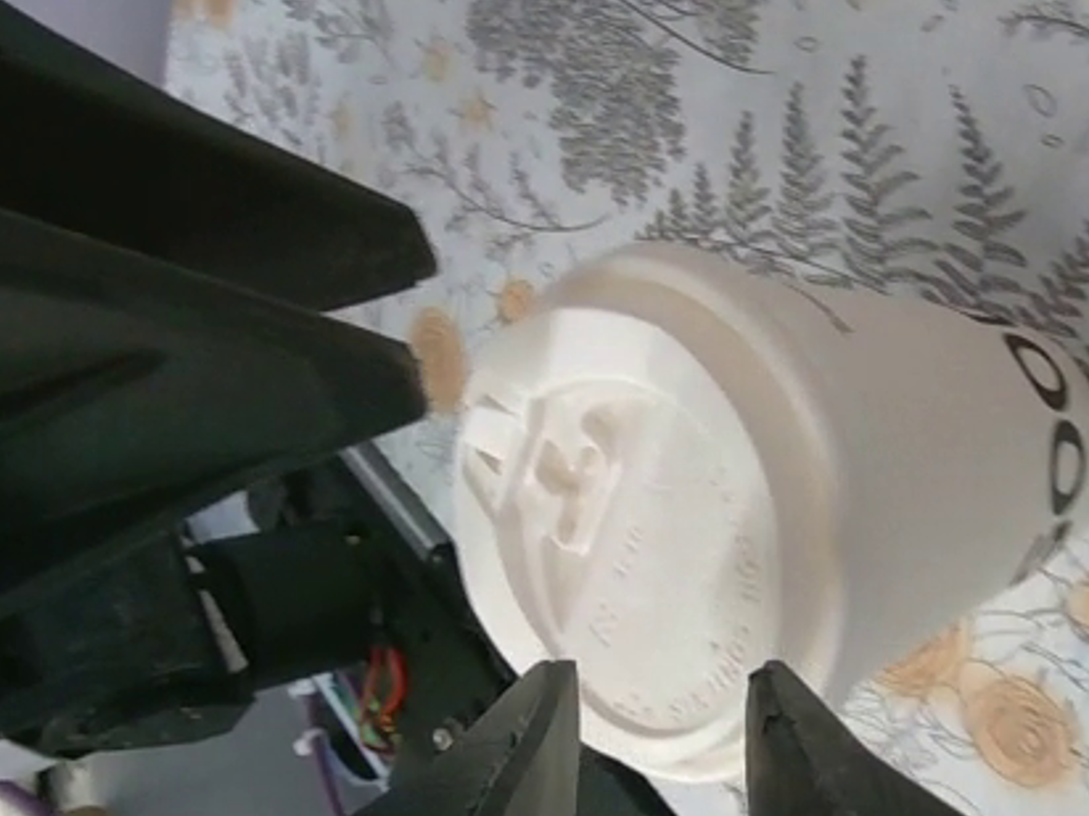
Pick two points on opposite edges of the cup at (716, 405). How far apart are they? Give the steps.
Actual size ≈ 7.9 cm
Opposite edges: (609, 253), (892, 655)
Apparent size = √((892 − 609)² + (655 − 253)²) = 492 px
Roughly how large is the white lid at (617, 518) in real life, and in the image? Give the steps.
Actual size ≈ 7.4 cm
Opposite edges: (617, 315), (617, 756)
Apparent size = 756 − 315 = 441 px
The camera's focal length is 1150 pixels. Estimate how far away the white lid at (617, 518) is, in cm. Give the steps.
Distance from the camera = focal length × actual size ÷ apparent size = 1150 × 7.4 ÷ 441 = 19.3 cm
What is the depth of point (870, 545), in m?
0.170
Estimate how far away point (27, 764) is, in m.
0.380
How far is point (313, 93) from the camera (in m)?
0.460
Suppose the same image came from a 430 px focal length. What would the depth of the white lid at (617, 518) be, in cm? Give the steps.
Distance from the camera = focal length × actual size ÷ apparent size = 430 × 7.4 ÷ 441 = 7.2 cm
